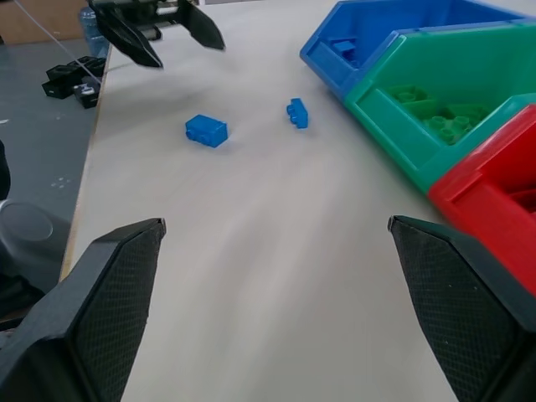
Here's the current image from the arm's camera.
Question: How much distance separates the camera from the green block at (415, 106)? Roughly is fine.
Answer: About 25 cm

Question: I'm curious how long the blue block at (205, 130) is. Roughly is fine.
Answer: About 4 cm

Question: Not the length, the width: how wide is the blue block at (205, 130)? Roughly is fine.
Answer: About 2 cm

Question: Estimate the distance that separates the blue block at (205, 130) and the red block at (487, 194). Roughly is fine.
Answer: About 20 cm

